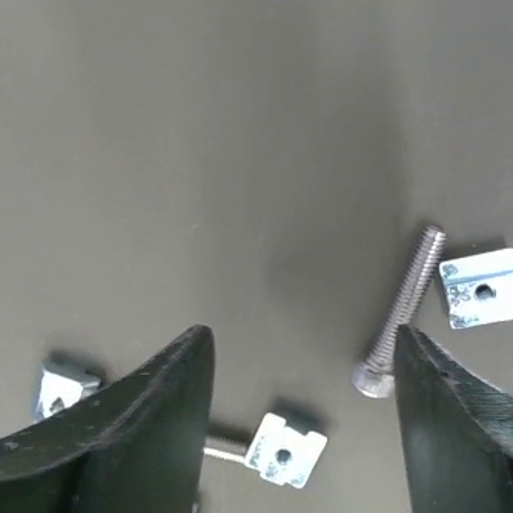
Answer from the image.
**If the image were flipped horizontally, which would be further left, the silver screw at (x=373, y=373) or the small square nut at (x=483, y=283)?**
The small square nut

**Would a right-to-left scan of this photo reach the small square nut at (x=483, y=283) before the silver screw at (x=373, y=373)?**
Yes

